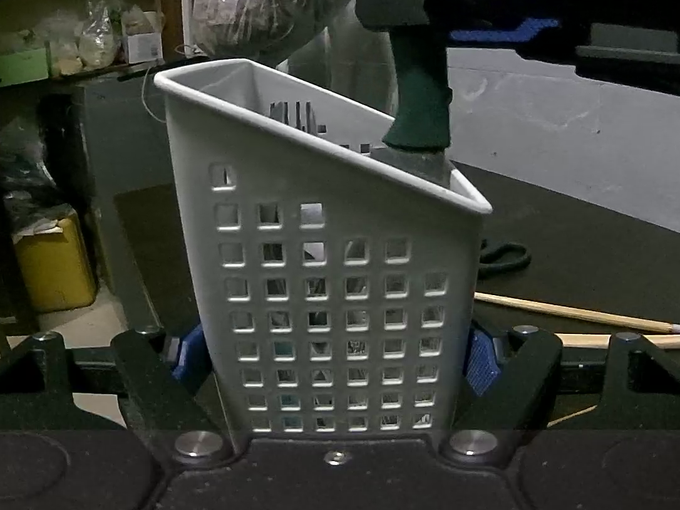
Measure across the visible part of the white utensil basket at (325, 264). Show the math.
Physical size: about 6.9 cm
Opposite edges: (192, 276), (483, 224)
Size in pixels = sqrt((483 - 192)^2 + (276 - 224)^2) = 296 px
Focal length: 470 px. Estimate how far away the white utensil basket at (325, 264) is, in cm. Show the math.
Depth = focal length * physical size / size in pixels = 470 * 6.9 / 296 = 11.0 cm
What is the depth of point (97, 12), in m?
1.670
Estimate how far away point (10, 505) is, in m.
0.036
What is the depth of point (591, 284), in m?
0.329
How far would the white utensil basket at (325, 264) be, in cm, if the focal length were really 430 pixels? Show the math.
Depth = focal length * physical size / size in pixels = 430 * 6.9 / 296 = 10.0 cm
